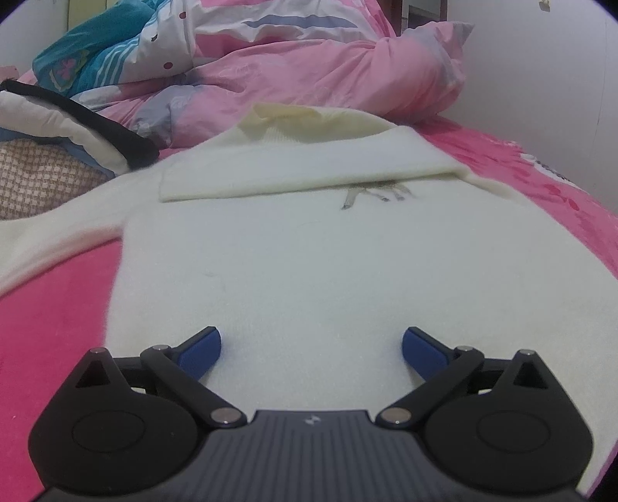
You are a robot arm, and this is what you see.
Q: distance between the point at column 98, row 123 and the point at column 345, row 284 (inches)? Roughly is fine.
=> The distance is about 16 inches.
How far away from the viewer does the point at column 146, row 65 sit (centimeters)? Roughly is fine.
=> Its depth is about 45 centimeters.
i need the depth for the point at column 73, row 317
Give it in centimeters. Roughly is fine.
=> The camera is 16 centimeters from the point at column 73, row 317.
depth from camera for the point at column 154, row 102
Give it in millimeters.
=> The point at column 154, row 102 sits about 471 millimeters away.
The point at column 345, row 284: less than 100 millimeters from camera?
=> No
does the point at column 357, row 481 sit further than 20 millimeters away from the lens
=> Yes
